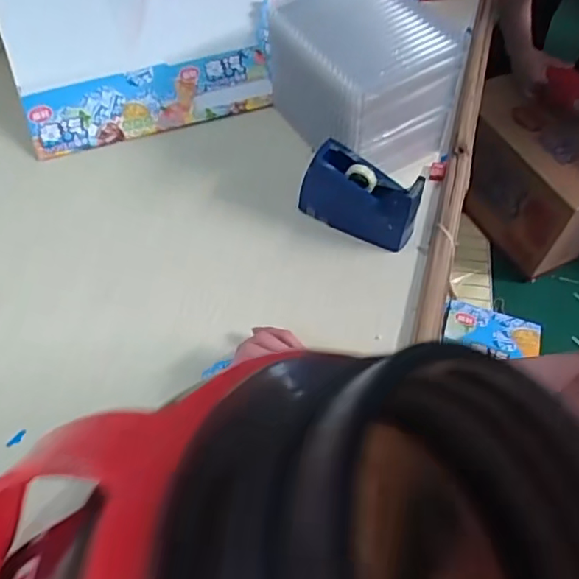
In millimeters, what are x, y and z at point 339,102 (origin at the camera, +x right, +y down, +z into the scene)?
(54, -204, 606)

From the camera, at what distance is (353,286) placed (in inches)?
24.59

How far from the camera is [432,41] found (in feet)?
1.99

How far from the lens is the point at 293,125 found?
75.8cm

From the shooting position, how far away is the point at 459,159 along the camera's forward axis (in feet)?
2.34

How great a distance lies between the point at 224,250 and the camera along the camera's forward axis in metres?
0.65

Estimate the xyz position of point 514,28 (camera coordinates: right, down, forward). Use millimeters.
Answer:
(469, -544, 1159)

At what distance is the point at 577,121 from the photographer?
1201mm

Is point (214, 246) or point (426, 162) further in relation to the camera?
point (426, 162)

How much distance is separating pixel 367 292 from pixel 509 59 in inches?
35.07

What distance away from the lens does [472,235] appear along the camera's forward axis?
1428 millimetres

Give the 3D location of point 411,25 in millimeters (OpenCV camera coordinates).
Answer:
(138, -299, 631)

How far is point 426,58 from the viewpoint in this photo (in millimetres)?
595

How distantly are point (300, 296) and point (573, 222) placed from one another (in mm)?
832

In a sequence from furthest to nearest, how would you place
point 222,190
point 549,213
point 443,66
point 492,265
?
point 492,265
point 549,213
point 222,190
point 443,66

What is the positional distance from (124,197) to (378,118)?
31.9 cm

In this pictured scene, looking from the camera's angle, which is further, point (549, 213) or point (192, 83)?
point (549, 213)

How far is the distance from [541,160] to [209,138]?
78.4cm

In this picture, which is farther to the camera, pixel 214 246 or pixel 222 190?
pixel 222 190

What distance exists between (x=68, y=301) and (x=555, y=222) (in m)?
1.02

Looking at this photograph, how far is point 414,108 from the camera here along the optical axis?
64.0cm

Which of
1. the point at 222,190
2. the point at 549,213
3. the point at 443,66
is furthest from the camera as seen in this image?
the point at 549,213

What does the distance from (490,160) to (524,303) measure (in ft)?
1.21
